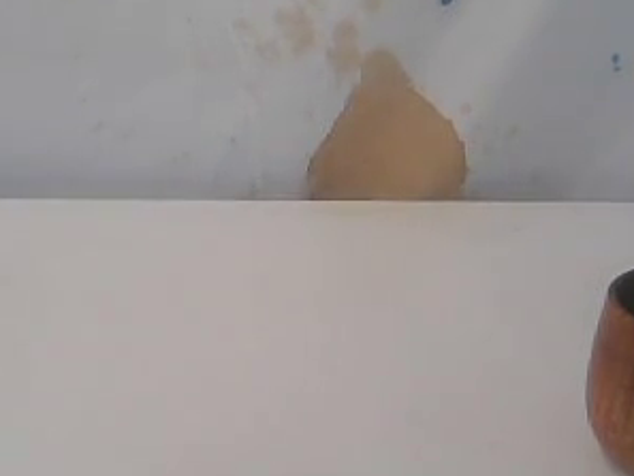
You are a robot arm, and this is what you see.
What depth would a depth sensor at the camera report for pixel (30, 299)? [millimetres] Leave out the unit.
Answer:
530
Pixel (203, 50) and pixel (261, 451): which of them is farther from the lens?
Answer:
pixel (203, 50)
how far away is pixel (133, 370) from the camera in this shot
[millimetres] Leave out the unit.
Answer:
465
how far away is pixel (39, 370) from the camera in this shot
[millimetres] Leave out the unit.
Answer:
466
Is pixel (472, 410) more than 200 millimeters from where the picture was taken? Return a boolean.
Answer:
true
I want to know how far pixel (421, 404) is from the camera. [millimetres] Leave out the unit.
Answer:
440
